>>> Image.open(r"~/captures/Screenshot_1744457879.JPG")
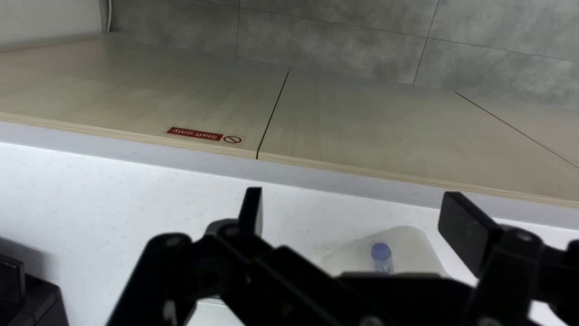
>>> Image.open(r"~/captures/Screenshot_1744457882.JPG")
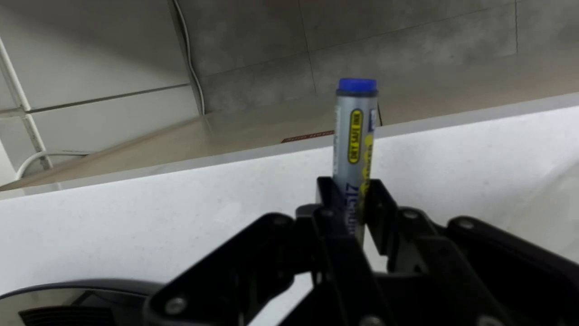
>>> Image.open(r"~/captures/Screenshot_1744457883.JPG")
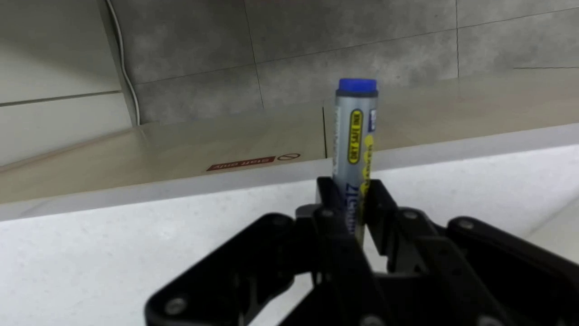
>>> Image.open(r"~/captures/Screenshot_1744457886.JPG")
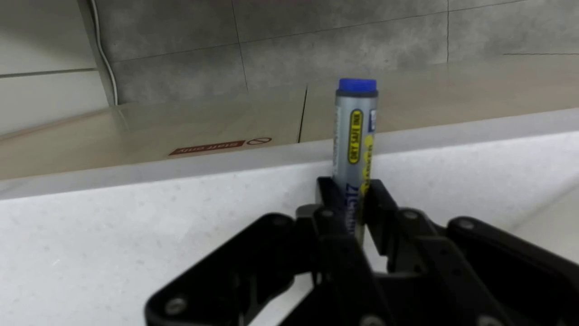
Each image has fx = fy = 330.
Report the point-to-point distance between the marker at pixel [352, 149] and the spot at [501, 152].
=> 3.2 inches
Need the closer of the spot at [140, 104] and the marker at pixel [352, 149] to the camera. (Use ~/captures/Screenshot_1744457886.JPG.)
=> The marker at pixel [352, 149]
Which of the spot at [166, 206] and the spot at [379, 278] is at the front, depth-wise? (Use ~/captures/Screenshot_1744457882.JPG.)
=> The spot at [379, 278]
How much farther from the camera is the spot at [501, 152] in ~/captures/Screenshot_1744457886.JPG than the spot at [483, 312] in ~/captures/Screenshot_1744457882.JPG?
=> 3.8 inches
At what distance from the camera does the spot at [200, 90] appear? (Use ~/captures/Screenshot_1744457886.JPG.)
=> 41.5 inches
